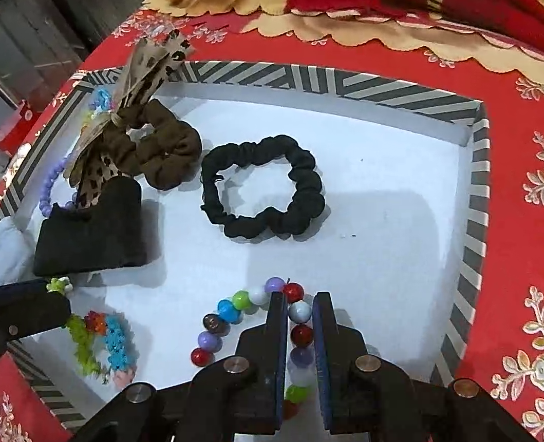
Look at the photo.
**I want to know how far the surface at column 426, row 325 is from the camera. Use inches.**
4.9 in.

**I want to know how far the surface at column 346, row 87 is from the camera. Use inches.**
6.3 in.

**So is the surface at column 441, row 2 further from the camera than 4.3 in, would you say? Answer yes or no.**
Yes.

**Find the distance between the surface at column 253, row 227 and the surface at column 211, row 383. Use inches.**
3.7 in.

